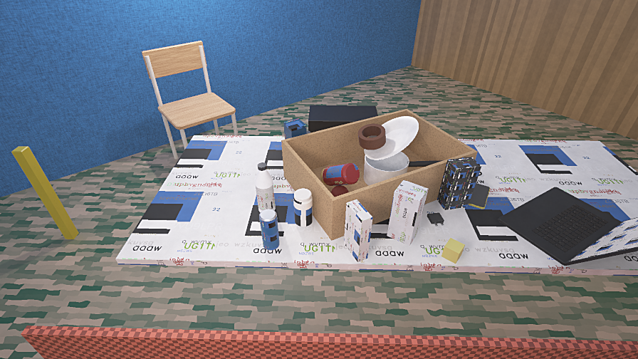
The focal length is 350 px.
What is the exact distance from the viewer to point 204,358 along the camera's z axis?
79.9 centimetres

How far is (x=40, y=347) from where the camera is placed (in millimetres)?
790

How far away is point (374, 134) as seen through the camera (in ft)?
4.66

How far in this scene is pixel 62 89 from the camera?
2.36 meters

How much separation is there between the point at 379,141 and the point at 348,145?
0.18 meters

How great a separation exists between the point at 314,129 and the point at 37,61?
181.4 cm

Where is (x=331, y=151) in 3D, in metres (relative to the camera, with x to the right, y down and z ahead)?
(0.052, -0.117, 1.451)

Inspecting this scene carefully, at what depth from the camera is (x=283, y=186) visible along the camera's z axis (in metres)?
1.36

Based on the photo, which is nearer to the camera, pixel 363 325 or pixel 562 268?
pixel 562 268

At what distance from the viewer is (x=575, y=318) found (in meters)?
1.70

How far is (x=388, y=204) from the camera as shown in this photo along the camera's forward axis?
3.853ft

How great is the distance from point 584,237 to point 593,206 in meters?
0.20

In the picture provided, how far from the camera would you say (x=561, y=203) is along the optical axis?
1270 millimetres

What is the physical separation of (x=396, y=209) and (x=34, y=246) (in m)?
2.19

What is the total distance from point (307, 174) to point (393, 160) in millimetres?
441

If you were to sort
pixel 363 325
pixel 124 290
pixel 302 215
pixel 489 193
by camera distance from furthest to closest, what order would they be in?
1. pixel 124 290
2. pixel 363 325
3. pixel 489 193
4. pixel 302 215

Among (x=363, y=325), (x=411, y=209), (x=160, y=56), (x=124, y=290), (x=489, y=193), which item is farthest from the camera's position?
(x=160, y=56)

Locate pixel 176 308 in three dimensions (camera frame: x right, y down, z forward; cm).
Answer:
(-71.1, 64.4, 173.2)

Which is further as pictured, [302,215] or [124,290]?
[124,290]

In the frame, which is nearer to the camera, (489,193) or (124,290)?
(489,193)

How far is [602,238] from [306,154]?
103.4 centimetres

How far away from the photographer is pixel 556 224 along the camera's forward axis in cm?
118.2

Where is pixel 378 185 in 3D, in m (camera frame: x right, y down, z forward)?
(0.187, 0.019, 1.096)
